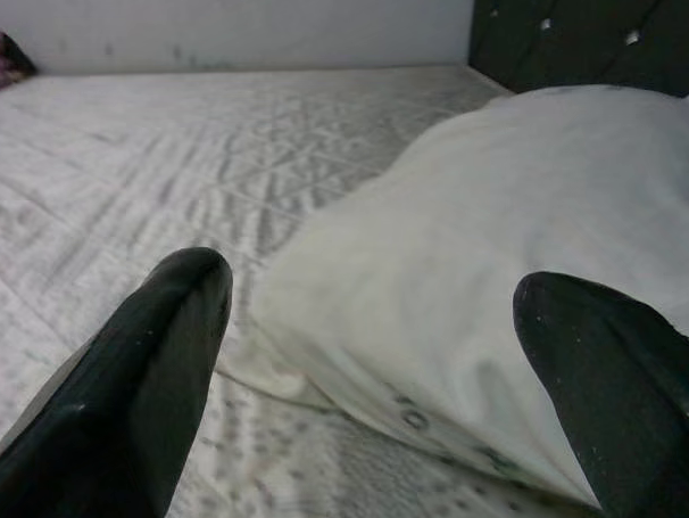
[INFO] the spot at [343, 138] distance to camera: 841 millimeters
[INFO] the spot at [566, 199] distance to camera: 287 millimeters
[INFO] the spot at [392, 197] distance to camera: 341 millimeters
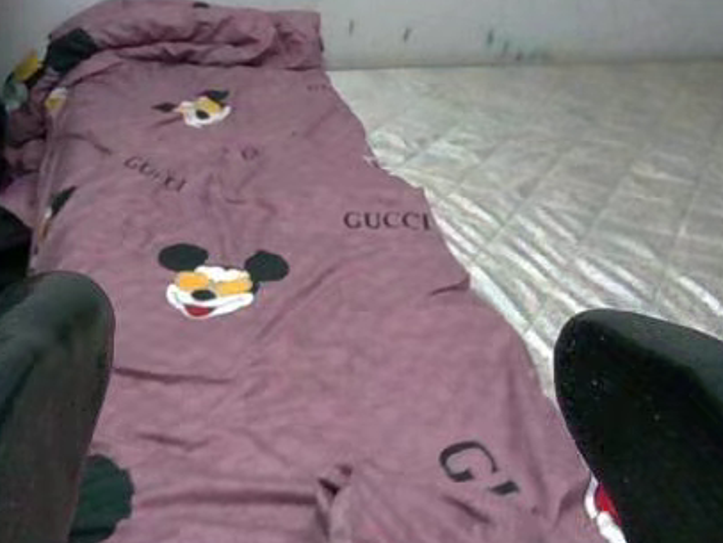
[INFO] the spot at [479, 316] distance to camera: 714 millimeters
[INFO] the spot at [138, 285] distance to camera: 710 millimeters
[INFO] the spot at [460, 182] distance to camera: 1012 millimeters
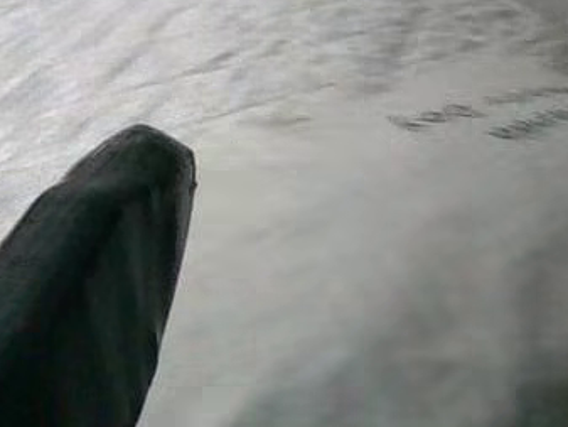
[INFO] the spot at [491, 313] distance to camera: 348 millimeters
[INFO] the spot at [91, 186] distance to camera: 78 millimeters
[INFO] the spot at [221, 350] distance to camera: 336 millimeters
